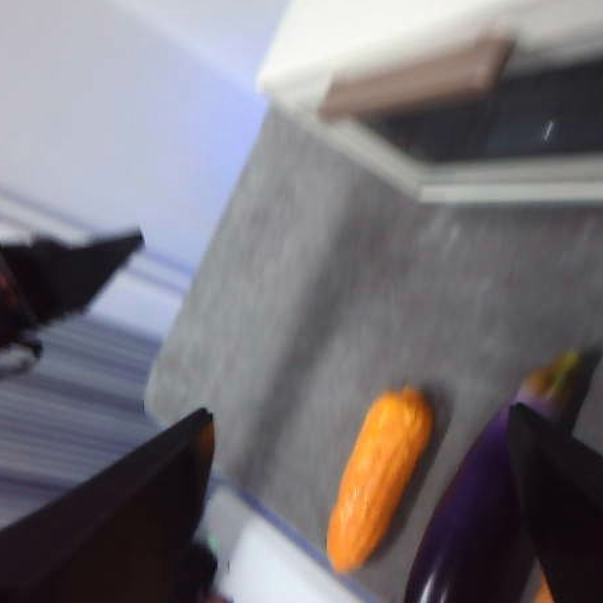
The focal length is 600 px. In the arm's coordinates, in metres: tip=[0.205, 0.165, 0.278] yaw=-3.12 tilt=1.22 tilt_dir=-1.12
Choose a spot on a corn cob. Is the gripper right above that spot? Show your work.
Corn cob: pixel (379, 476)
Where the gripper would land: right of the image
Offset right in the image ≈ -0.216 m
Offset up in the image ≈ 0.096 m
Image right, in the arm's axes = (cos(yaw), sin(yaw)) = (cos(-3.12), sin(-3.12)) = (-1.000, -0.022)
Image up, in the arm's axes = (-sin(yaw), cos(yaw)) = (0.022, -1.000)
Move = offset right * image right + offset up * image up = -0.216 * (-1.000, -0.022) + 0.096 * (0.022, -1.000) = (0.218, -0.091) m
Goal = tip + move = (0.205, 0.165) + (0.218, -0.091) = (0.423, 0.074) m
Distance to move = sqrt(0.218^2 + (-0.091)^2) = 0.236 m
Lined up (within 0.02 m)? 0.236 >= 0.02, so no
